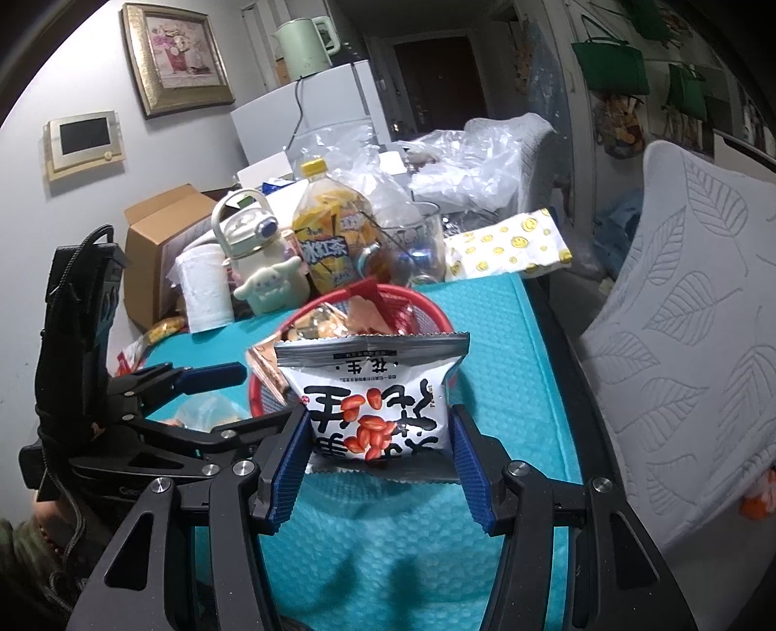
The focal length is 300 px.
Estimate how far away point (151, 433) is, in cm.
10.0
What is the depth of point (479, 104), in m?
2.647
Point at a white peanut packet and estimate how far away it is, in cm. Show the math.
Location: (373, 395)
Edge pixels: (371, 335), (374, 460)
Span in pixels = √((374 - 371)² + (460 - 335)²) = 125 px
True span ≈ 4.7 cm
Depth = focal length · true span / span in pixels = 300 · 4.7 / 125 = 11.3 cm
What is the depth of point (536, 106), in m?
1.344
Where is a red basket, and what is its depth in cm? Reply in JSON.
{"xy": [432, 321], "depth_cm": 24.7}
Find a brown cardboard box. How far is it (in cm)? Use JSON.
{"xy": [165, 222], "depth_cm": 42.9}
